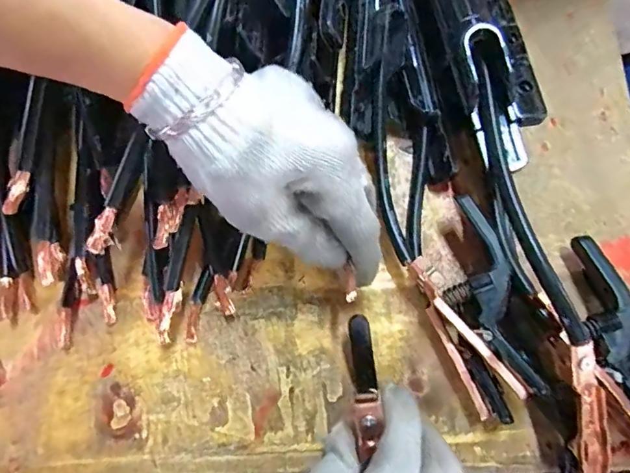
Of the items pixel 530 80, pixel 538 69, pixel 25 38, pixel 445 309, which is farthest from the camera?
pixel 538 69

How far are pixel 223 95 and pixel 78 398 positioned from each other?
21.7 centimetres

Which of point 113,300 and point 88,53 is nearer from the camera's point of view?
point 88,53

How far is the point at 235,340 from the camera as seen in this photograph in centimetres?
30.3

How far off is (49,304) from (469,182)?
11.44 inches

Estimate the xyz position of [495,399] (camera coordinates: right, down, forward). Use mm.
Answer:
(105, 94, 272)

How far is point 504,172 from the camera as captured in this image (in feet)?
0.904

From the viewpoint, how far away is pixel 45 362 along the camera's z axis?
303mm

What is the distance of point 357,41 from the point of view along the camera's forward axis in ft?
0.963

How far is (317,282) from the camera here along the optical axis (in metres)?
0.310

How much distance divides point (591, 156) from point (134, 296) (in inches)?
12.79

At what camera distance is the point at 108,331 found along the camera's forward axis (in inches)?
12.05

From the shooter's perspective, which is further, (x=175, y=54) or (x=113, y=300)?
(x=113, y=300)

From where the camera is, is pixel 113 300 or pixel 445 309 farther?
pixel 113 300

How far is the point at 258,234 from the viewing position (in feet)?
0.743

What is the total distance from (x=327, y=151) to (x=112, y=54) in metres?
0.099

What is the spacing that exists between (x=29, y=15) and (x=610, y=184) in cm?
34.4

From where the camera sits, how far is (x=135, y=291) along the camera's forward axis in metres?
0.311

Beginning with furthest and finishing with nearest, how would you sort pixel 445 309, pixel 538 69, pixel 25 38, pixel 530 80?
pixel 538 69 > pixel 530 80 > pixel 445 309 > pixel 25 38

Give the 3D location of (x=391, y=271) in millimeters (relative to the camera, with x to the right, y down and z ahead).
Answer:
(50, 23, 310)

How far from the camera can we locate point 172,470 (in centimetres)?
28.6

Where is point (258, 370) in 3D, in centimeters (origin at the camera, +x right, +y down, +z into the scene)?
(-3.6, 8.5, 29.8)

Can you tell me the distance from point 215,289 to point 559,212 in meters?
0.237
